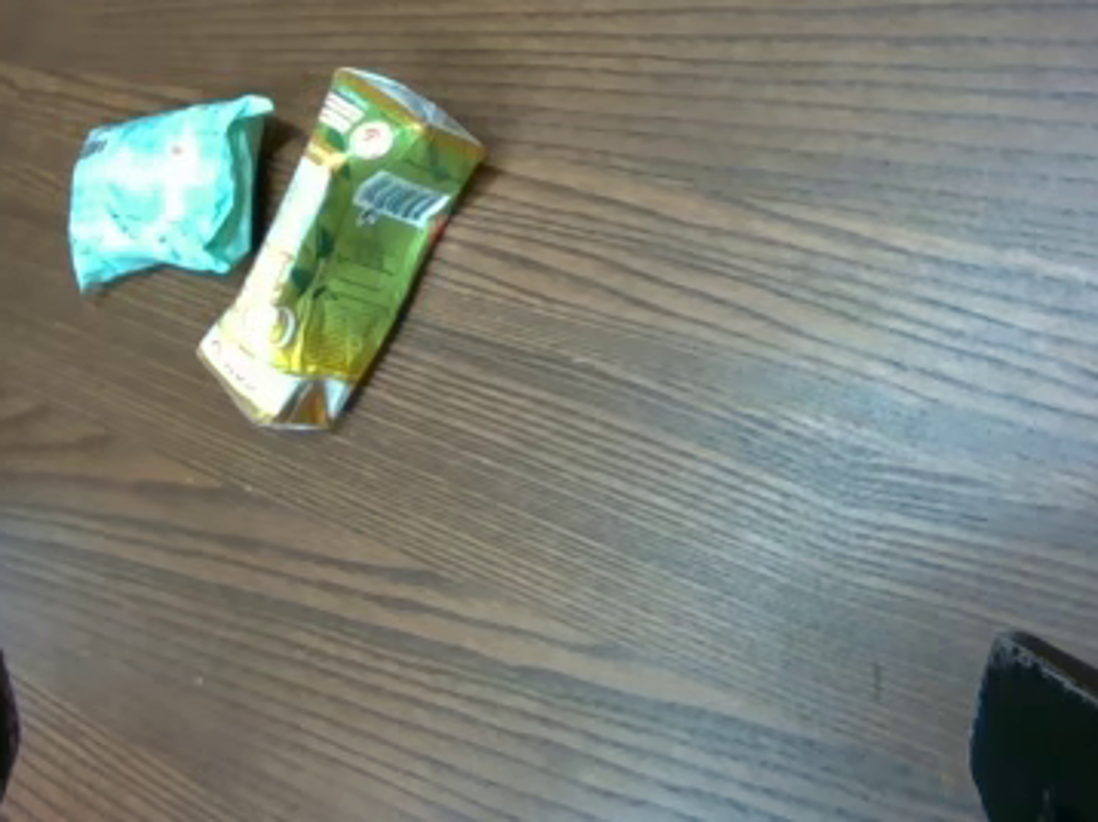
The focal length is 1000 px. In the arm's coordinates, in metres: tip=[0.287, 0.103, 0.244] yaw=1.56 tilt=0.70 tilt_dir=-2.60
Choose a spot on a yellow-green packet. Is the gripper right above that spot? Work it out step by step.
Yellow-green packet: at (295, 338)
Where the gripper would land: (805, 536)
Gap right in the image ≈ -0.173 m
Gap up in the image ≈ 0.068 m
Image right, in the arm's axes = (cos(yaw), sin(yaw)) = (cos(1.56), sin(1.56)) = (0.011, 1.000)
Image up, in the arm's axes = (-sin(yaw), cos(yaw)) = (-1.000, 0.011)
Move = gap right * image right + gap up * image up = -0.173 * (0.011, 1.000) + 0.068 * (-1.000, 0.011) = (-0.070, -0.172) m
New position = tip + move = (0.287, 0.103) + (-0.070, -0.172) = (0.217, -0.069) m
Distance to move = sqrt((-0.070)^2 + (-0.172)^2) = 0.186 m
Lined up (within 0.02 m)? 0.186 >= 0.02, so no
